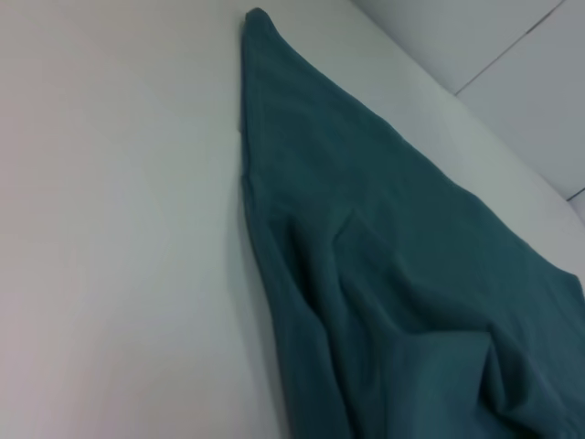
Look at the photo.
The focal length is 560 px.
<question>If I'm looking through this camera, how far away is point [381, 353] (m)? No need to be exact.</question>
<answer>Point [381, 353] sits about 0.29 metres away.</answer>
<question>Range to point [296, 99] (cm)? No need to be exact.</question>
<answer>43 centimetres, roughly.</answer>
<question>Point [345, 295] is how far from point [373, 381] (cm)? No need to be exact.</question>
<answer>Roughly 5 centimetres.</answer>
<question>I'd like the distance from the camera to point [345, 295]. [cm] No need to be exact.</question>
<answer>Its depth is about 30 centimetres.</answer>
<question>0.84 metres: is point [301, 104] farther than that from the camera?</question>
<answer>No.</answer>
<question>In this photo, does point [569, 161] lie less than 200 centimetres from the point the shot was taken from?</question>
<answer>Yes.</answer>
